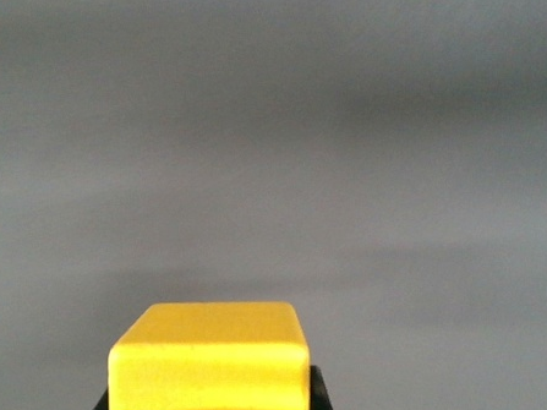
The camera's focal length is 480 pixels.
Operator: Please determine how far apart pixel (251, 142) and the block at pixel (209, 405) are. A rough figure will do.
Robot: 0.21m
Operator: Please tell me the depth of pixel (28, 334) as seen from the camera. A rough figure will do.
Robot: 0.32m
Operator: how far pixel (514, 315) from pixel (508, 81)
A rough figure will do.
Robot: 0.15m
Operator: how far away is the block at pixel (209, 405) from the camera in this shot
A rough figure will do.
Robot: 0.11m
